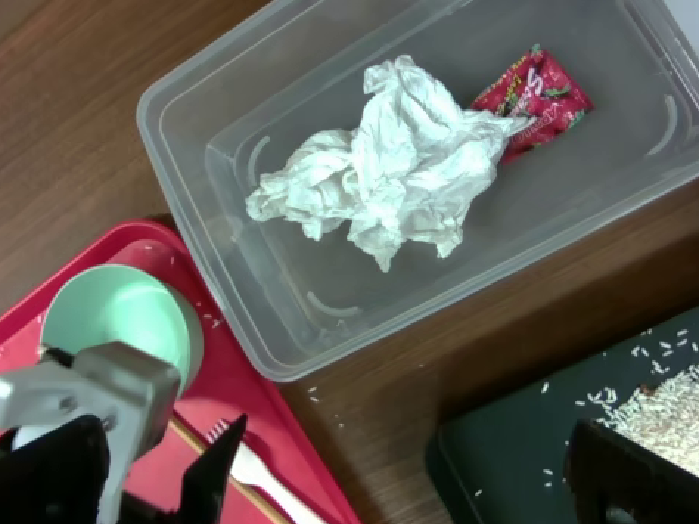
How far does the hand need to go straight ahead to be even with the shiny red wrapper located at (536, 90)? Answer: approximately 25.4 cm
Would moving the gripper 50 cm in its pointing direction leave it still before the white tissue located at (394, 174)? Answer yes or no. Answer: no
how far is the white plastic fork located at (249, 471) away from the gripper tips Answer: approximately 29.1 cm
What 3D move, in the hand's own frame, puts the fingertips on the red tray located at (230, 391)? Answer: left 8.1 cm, down 16.7 cm, forward 21.7 cm
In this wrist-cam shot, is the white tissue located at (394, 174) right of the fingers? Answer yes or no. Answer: yes
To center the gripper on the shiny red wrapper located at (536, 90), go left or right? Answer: right
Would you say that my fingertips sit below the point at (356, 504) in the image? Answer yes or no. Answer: no
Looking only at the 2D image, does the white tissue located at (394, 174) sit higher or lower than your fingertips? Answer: higher
